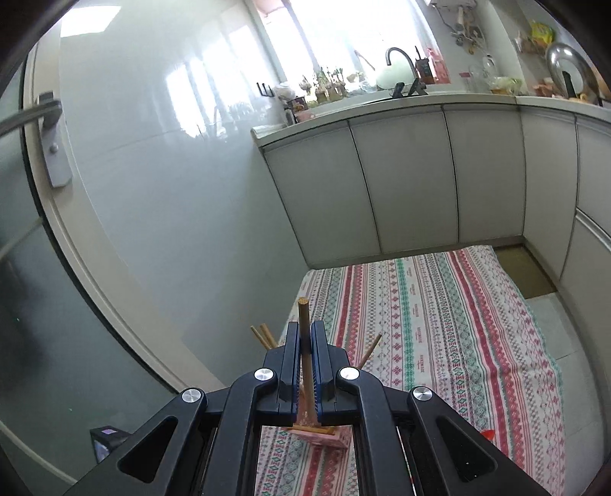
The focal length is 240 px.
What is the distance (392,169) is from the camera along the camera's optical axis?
88.5cm

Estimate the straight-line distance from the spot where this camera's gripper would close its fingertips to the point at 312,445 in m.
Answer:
0.33

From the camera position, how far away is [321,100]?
4.038 feet

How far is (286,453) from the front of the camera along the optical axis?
1.040 feet

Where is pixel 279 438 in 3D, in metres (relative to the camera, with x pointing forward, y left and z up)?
(0.344, 0.050, -0.310)

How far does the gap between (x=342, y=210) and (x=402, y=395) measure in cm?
104.5

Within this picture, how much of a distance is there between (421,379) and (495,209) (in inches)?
37.98

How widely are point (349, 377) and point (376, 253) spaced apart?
3.697 feet

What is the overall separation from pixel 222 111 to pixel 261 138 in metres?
0.24

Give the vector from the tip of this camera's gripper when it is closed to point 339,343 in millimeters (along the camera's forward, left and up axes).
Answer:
(372, -71, -130)

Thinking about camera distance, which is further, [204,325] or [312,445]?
[204,325]

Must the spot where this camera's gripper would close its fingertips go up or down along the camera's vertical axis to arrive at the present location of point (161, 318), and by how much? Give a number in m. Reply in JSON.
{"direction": "down", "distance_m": 0.049}

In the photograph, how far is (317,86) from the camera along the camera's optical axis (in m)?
1.19

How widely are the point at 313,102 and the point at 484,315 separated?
1.50m

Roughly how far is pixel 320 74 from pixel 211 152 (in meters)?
1.10

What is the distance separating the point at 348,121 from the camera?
0.81m

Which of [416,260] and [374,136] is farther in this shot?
[374,136]

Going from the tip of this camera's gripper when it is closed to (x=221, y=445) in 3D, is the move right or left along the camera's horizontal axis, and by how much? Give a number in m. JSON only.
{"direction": "left", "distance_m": 0.023}

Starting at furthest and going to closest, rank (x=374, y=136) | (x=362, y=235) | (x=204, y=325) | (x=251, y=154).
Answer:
1. (x=362, y=235)
2. (x=251, y=154)
3. (x=374, y=136)
4. (x=204, y=325)

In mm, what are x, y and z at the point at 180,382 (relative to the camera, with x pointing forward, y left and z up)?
(340, 224, -202)

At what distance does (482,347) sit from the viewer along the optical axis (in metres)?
0.35

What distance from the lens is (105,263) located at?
0.25 meters

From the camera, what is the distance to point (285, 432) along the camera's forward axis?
354 millimetres

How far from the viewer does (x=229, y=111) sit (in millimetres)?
749

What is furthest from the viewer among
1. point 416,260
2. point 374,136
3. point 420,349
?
point 374,136

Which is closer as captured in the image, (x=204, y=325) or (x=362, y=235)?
(x=204, y=325)

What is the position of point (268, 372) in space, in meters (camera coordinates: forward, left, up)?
(0.079, 0.014, -0.038)
